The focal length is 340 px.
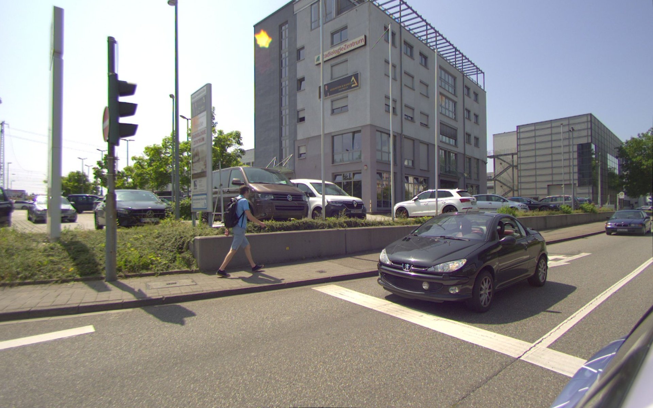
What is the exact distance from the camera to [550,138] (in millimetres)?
57303

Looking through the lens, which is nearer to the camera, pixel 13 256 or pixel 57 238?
pixel 13 256

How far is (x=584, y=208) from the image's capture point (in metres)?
31.1

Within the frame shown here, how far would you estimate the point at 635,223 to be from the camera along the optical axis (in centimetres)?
1810

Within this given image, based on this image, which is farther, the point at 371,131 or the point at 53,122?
the point at 371,131

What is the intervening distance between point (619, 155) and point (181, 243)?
2939 inches

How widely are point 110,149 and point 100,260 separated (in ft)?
6.54

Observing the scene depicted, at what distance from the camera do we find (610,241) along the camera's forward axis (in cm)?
1467

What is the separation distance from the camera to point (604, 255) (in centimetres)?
1022

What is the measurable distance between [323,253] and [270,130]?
27782mm

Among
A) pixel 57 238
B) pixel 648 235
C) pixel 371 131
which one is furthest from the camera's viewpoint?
pixel 371 131

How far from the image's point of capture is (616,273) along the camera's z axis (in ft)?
24.1

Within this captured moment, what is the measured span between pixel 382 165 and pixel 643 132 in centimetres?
5673

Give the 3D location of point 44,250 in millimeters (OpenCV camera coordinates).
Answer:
(-5181, 906, 6300)

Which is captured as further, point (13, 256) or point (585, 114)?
point (585, 114)

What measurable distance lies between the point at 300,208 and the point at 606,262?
8363 millimetres

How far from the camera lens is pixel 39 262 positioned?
19.0 feet

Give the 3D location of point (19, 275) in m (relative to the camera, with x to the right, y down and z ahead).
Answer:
(-4.98, 1.19, 5.55)

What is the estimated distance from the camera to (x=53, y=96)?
7252 mm

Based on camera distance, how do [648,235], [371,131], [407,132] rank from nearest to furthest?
[648,235]
[371,131]
[407,132]

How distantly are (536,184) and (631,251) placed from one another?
181 feet

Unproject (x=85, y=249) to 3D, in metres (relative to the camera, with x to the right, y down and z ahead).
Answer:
(-4.61, 0.93, 6.57)

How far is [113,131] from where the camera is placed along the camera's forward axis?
18.3 feet
